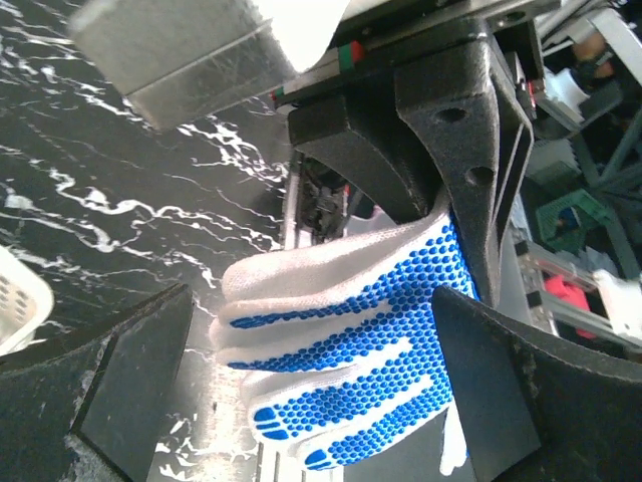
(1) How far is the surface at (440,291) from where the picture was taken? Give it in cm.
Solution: 14.2cm
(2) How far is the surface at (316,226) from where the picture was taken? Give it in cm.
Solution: 51.4cm
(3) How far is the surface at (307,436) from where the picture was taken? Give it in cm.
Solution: 18.3cm
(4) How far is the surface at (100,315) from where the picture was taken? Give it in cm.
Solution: 33.7cm
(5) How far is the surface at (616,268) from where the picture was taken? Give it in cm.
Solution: 253.7cm
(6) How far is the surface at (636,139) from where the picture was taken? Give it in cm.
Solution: 278.8cm
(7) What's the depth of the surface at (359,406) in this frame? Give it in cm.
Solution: 17.4cm
